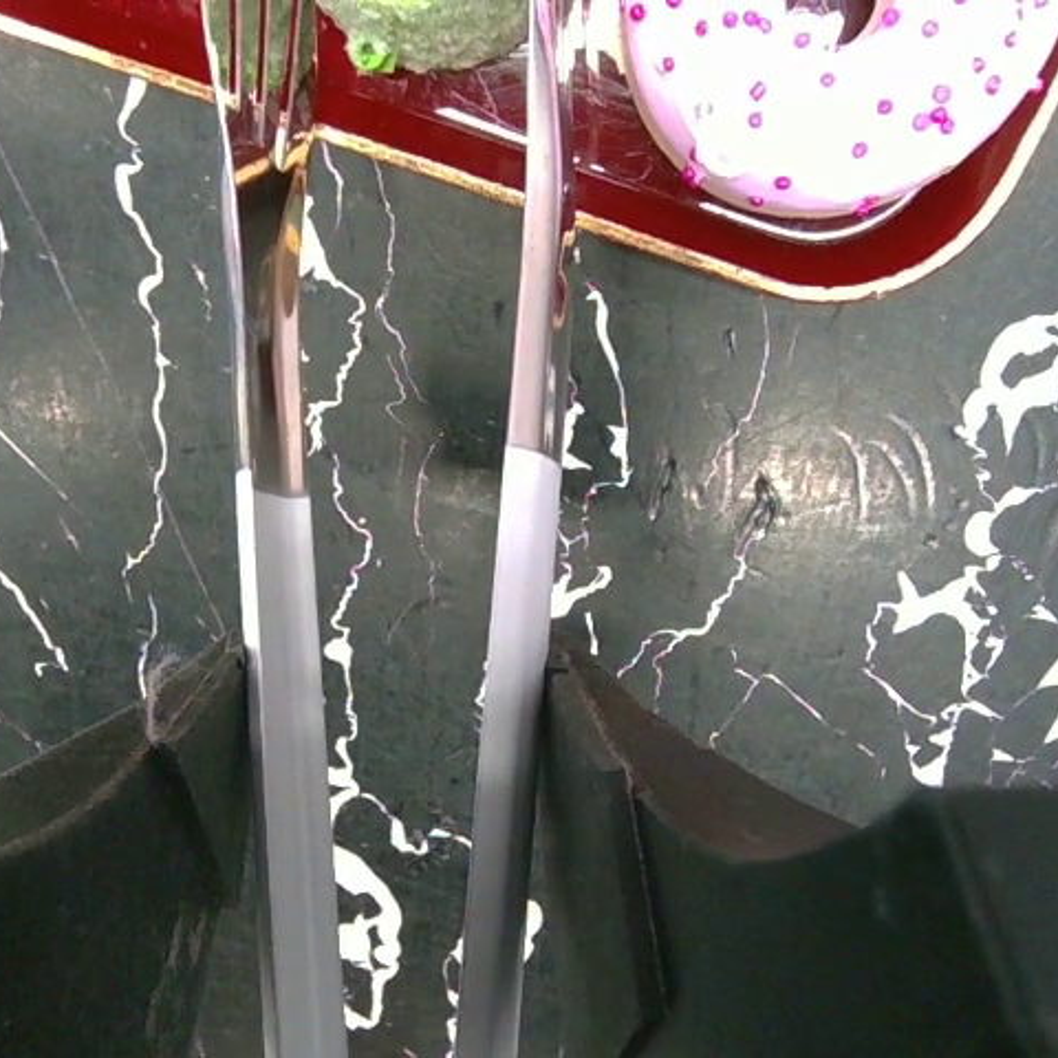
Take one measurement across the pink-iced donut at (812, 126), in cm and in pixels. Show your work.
Actual size ≈ 5.7 cm
Opposite edges: (640, 108), (1015, 108)
Size in the image = 1015 - 640 = 375 px
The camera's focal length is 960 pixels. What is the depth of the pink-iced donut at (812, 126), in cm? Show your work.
Depth = focal length × actual size / size in the image = 960 × 5.7 / 375 = 14.6 cm
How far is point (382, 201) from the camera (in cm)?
20.1
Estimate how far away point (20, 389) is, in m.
0.233
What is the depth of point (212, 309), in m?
0.216
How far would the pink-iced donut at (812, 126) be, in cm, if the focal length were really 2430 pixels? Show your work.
Depth = focal length × actual size / size in the image = 2430 × 5.7 / 375 = 36.9 cm
